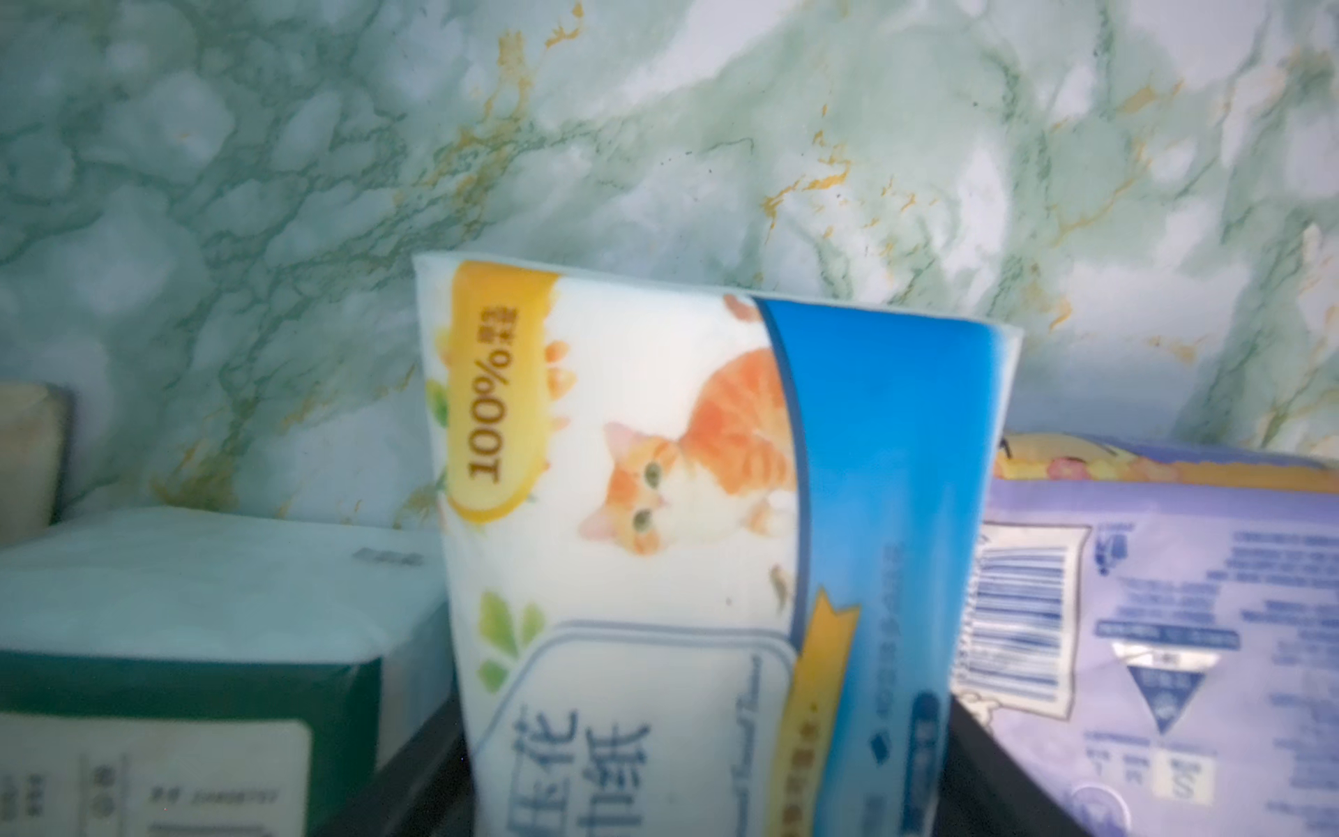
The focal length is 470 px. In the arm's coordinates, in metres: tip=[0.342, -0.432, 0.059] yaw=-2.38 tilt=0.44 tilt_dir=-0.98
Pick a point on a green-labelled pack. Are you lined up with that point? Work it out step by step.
Green-labelled pack: pixel (182, 616)
Spot straight below the gripper: (680, 571)
Error right in the picture ≈ -0.092 m
Error up in the picture ≈ 0.014 m (measured in the arm's xy plane; from this camera angle, the point appears below the landing spot)
Picture right, in the arm's axes = (cos(yaw), sin(yaw)) = (cos(-2.38), sin(-2.38)) = (-0.724, -0.690)
Picture up, in the arm's axes = (-sin(yaw), cos(yaw)) = (0.690, -0.724)
Move = error right * picture right + error up * picture up = -0.092 * (-0.724, -0.690) + 0.014 * (0.690, -0.724) = (0.076, 0.053) m
Goal = tip + move = (0.342, -0.432) + (0.076, 0.053) = (0.418, -0.379) m
Length of the move = sqrt(0.076^2 + 0.053^2) = 0.093 m
Lined up (within 0.02 m)? 0.093 >= 0.02, so no
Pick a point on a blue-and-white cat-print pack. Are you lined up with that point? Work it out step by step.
Blue-and-white cat-print pack: pixel (689, 508)
Spot straight below the gripper: (680, 571)
Error right in the picture ≈ -0.002 m
Error up in the picture ≈ 0.037 m
Picture right, in the arm's axes = (cos(yaw), sin(yaw)) = (cos(-2.38), sin(-2.38)) = (-0.724, -0.690)
Picture up, in the arm's axes = (-sin(yaw), cos(yaw)) = (0.690, -0.724)
Move = error right * picture right + error up * picture up = -0.002 * (-0.724, -0.690) + 0.037 * (0.690, -0.724) = (0.027, -0.025) m
Goal = tip + move = (0.342, -0.432) + (0.027, -0.025) = (0.369, -0.457) m
Length of the move = sqrt(0.027^2 + (-0.025)^2) = 0.037 m
Lined up (within 0.02 m)? 0.037 >= 0.02, so no
